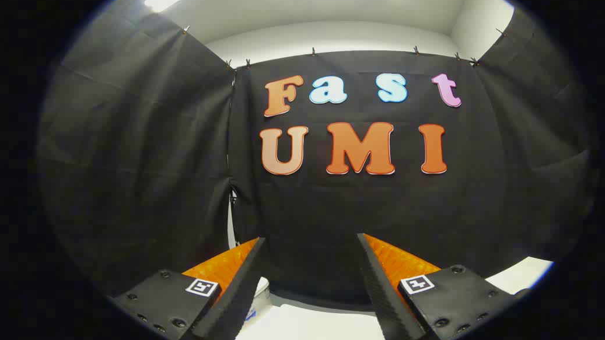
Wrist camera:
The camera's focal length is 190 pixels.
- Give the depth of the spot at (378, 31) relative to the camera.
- Roughly 113.3 cm from the viewpoint.
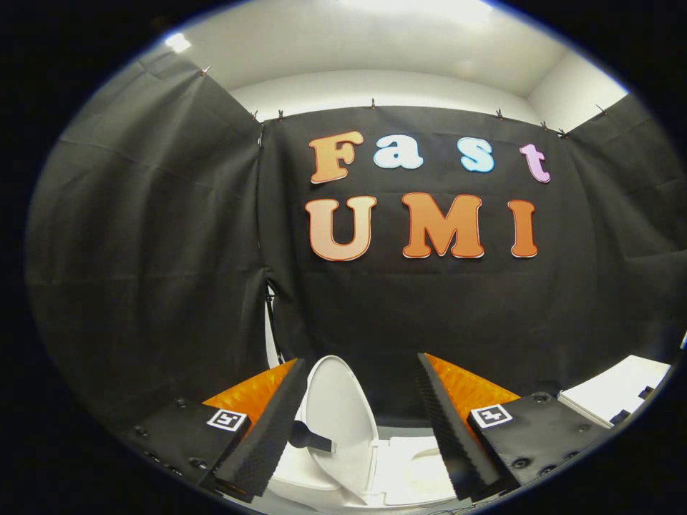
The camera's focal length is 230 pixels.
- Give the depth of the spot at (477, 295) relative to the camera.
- Roughly 97.1 cm from the viewpoint.
